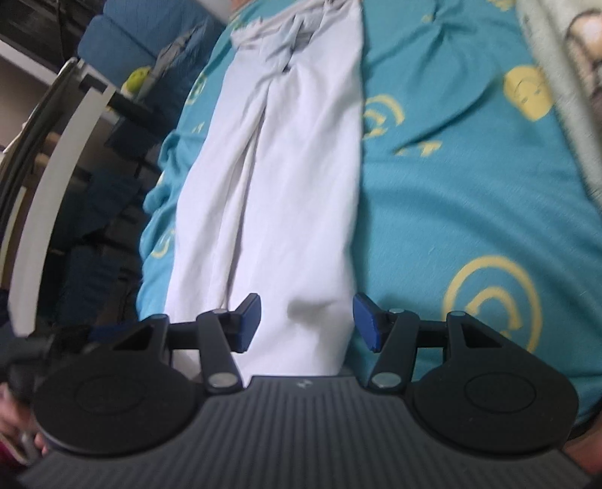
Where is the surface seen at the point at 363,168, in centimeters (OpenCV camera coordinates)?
(4.4, -5.1, 21.3)

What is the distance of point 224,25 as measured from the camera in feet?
3.44

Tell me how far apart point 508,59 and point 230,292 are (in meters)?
0.38

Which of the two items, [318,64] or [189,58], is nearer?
[318,64]

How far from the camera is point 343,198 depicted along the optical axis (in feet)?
0.66

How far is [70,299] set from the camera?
81.8cm

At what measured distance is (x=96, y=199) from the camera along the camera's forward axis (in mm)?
986

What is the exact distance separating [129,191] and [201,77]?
0.86 m

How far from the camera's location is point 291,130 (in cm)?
25.8

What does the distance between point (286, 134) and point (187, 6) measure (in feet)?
4.21

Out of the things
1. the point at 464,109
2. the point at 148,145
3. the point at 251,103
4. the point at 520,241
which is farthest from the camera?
the point at 148,145

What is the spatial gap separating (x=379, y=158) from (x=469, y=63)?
16.0 centimetres

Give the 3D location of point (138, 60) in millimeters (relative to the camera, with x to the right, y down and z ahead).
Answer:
(-867, -891, 1043)

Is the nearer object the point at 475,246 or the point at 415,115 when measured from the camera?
the point at 475,246

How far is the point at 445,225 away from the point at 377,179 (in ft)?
0.20

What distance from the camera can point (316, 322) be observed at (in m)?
0.17

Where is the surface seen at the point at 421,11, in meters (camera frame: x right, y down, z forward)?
(0.157, -0.306, 0.270)

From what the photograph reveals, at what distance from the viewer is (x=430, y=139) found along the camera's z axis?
20.5 cm

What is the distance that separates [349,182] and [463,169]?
8.8cm

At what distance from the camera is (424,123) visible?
0.21 metres

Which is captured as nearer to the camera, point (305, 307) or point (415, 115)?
point (305, 307)

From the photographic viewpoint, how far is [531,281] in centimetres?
13.1

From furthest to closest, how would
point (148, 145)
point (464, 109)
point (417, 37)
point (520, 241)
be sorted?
point (148, 145), point (417, 37), point (464, 109), point (520, 241)
